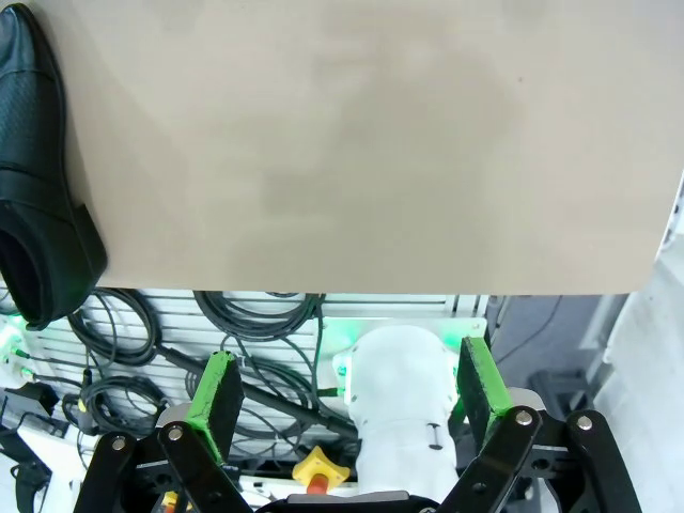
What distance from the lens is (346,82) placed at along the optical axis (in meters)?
0.235

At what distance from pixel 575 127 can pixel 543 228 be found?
3.38 inches

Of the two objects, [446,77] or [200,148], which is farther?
[200,148]

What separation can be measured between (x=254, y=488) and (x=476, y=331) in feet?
1.807

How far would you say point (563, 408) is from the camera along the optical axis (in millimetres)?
1667

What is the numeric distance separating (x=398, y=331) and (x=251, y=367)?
9.14 inches

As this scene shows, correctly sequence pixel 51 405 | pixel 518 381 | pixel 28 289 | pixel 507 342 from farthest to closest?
pixel 518 381, pixel 507 342, pixel 51 405, pixel 28 289

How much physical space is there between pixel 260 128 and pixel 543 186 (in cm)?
21.4

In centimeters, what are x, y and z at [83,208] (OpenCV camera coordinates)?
(-23.0, -5.2, 28.7)

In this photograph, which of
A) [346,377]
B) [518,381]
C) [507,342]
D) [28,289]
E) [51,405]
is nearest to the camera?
[28,289]

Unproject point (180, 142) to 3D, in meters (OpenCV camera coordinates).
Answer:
(-0.121, -0.092, 0.260)

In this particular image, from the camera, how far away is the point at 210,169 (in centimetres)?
27.1

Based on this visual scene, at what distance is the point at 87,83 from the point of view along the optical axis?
231 mm

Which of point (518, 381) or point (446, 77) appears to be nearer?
point (446, 77)

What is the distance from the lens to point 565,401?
5.384ft

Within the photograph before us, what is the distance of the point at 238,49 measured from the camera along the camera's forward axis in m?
0.224

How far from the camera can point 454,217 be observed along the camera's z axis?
28.4cm

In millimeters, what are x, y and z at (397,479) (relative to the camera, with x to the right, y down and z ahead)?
(54, 213, 348)

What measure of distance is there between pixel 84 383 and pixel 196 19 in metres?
0.681

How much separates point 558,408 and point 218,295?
1.674m

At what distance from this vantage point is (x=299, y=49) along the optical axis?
224 mm

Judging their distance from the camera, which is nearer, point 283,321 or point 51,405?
point 283,321

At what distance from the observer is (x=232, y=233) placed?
0.984 feet
